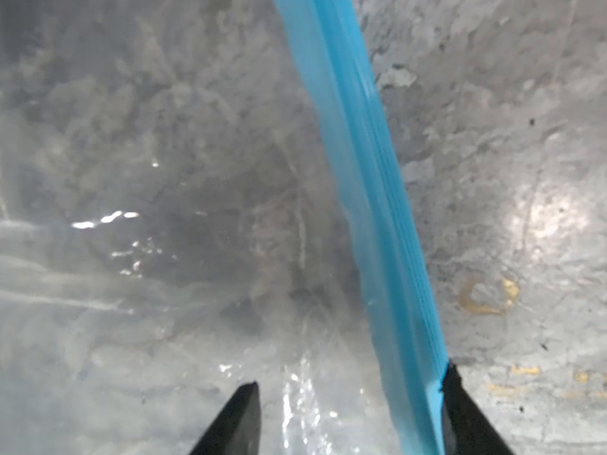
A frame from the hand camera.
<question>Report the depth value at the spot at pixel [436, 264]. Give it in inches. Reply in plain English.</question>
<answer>The distance between the lens and the spot at pixel [436, 264] is 3.6 in.</answer>
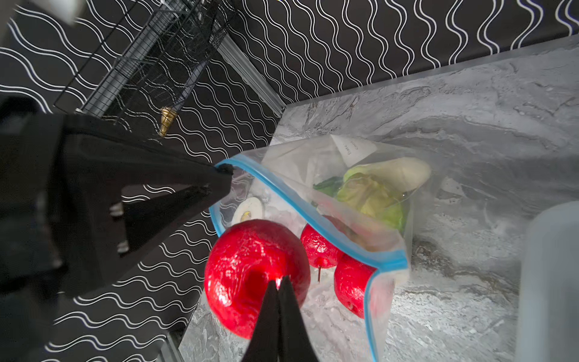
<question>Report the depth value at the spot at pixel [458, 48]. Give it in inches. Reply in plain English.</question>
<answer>The distance between the lens and the spot at pixel [458, 48] is 15.0 in.</answer>
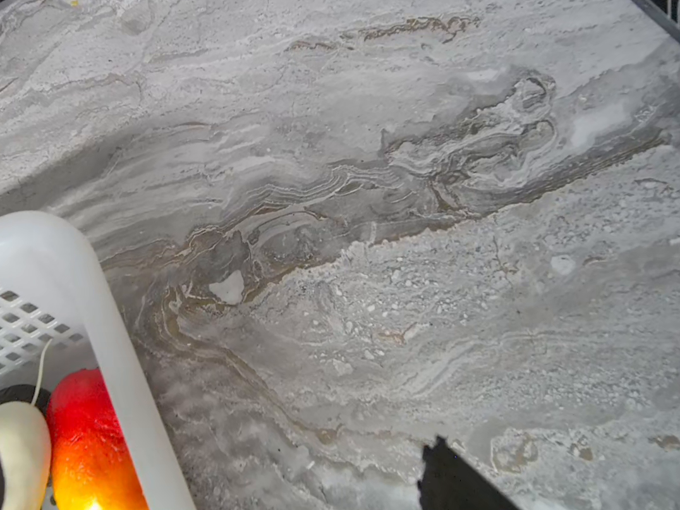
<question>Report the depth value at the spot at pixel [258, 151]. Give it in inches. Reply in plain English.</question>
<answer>The distance between the lens and the spot at pixel [258, 151] is 10.8 in.</answer>
